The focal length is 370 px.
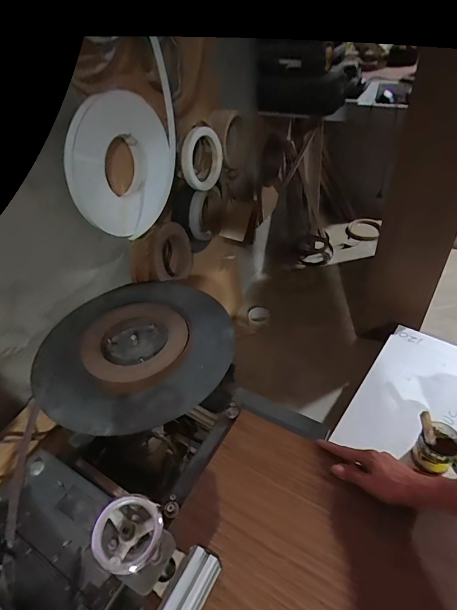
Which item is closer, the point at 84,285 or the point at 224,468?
the point at 224,468

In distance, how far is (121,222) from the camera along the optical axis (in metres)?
0.999

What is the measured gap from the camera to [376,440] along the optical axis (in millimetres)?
1312

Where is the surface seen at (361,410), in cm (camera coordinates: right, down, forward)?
(47.7, 37.7, 133.1)

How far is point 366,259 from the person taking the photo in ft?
7.376

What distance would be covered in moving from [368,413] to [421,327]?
0.730 metres

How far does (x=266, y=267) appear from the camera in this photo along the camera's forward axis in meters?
2.030

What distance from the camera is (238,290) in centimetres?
186.3

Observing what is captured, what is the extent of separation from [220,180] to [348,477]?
3.464 ft

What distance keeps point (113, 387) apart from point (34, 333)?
316mm

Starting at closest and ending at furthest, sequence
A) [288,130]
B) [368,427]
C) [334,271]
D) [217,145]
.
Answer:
1. [217,145]
2. [368,427]
3. [288,130]
4. [334,271]

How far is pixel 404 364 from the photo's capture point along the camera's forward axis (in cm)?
132.2

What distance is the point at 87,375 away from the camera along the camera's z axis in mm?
810

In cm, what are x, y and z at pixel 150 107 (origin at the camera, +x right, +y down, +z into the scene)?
(-20.1, -51.1, 96.0)

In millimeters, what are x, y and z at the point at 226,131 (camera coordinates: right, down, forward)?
(-6, -559, 1196)

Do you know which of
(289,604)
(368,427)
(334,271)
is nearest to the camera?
(289,604)

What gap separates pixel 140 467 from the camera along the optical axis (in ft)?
3.192

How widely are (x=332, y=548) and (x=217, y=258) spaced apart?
124.2 centimetres

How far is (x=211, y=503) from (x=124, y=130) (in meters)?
0.865

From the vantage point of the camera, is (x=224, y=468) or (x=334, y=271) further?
(x=334, y=271)

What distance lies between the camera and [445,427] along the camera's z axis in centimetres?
109.2

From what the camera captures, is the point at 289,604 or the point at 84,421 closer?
the point at 289,604

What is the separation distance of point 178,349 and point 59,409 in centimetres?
27.2
